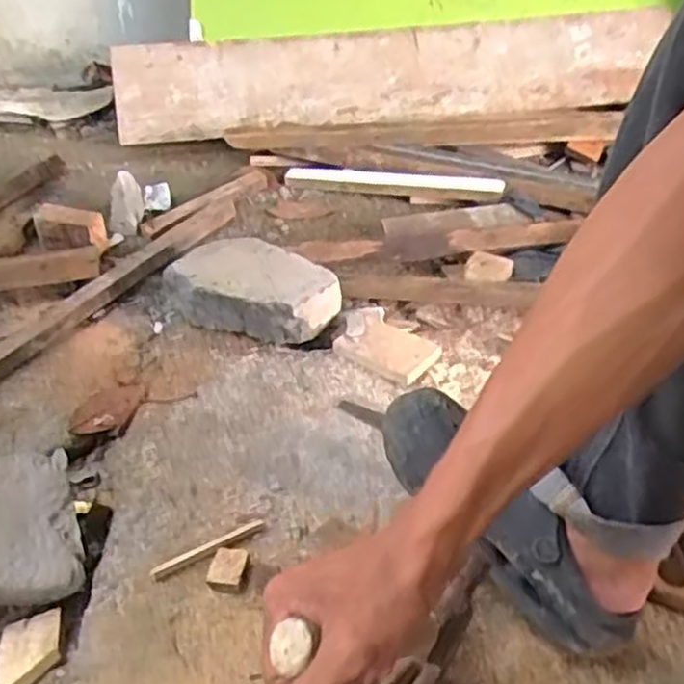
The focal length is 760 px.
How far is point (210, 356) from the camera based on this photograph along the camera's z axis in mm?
923

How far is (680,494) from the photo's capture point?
0.57m

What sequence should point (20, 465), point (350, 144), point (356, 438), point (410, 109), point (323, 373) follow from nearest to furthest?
point (20, 465) < point (356, 438) < point (323, 373) < point (350, 144) < point (410, 109)

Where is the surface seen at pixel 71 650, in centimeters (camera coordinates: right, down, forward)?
(-24.1, 27.5, 65.8)

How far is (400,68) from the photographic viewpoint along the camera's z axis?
1.42 meters

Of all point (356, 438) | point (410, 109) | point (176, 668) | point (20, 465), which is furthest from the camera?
point (410, 109)

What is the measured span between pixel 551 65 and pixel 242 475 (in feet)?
3.47

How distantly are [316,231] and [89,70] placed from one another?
680 millimetres

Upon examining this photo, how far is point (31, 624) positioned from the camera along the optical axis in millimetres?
666

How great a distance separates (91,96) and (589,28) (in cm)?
96.0

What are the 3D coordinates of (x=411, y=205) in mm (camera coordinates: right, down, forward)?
(112, -220, 1231)

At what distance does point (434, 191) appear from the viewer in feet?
4.09

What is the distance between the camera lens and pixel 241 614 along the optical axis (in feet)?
2.16

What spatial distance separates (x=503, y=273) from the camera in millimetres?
1040

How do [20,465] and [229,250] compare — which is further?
[229,250]

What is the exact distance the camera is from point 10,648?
65.0cm

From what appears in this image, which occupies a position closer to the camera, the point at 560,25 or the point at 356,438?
the point at 356,438

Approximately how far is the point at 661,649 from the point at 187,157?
3.461 feet

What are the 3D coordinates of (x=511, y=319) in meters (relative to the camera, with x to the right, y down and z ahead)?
(0.222, -0.030, 1.005)

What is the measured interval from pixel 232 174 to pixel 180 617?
0.82 m

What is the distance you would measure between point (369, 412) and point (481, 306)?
25.9cm

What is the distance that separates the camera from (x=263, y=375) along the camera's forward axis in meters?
0.91

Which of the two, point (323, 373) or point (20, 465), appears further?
point (323, 373)
